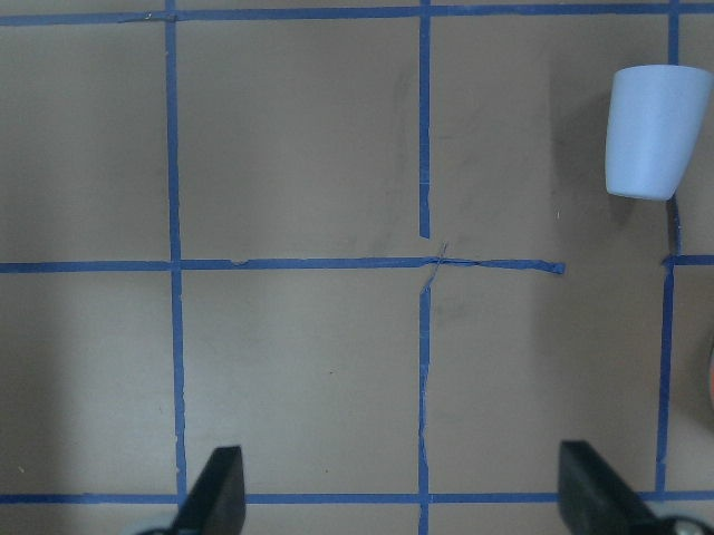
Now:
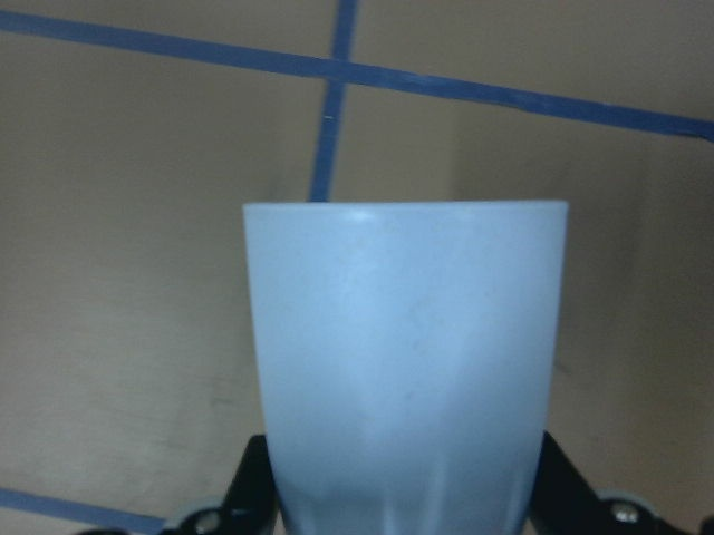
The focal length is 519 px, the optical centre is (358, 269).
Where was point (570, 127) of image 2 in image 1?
[544, 19]
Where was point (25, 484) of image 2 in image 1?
[296, 255]
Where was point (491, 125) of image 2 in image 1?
[504, 25]
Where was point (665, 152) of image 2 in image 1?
[594, 23]
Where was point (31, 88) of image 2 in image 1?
[264, 48]
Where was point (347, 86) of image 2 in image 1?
[427, 18]
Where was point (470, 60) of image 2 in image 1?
out of view
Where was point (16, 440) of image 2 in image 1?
[288, 234]
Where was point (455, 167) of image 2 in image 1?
[489, 50]
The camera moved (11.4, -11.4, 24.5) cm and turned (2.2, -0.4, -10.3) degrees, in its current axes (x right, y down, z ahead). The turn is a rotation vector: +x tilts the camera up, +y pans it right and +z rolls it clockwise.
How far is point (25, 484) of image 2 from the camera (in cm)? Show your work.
Same point in image 1: (296, 255)
Lens distortion: small
Without the rotation = (296, 255) rotated by (-2.2, 0.4, 10.3) degrees = (301, 264)
Parallax in x = 301 - 25 = 276 px
Pixels from centre = 301 - 358 = -57 px
Depth = (focal length × move right - pixels from centre × move ahead) / parallax = (519 × 11.4 - (-57) × 24.5) / 276 = (5916.6 - (-1396.5)) / 276 = 7313.1 / 276 = 26.5 cm
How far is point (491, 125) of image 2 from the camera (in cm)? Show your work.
Same point in image 1: (504, 25)
Lens distortion: small
Without the rotation = (504, 25) rotated by (-2.2, 0.4, 10.3) degrees = (545, 78)
Parallax in x = 545 - 491 = 54 px
Pixels from centre = 545 - 358 = 187 px
Depth = (focal length × move right - pixels from centre × move ahead) / parallax = (519 × 11.4 - 187 × 24.5) / 54 = (5916.6 - 4581.5) / 54 = 1335.1 / 54 = 24.7 cm
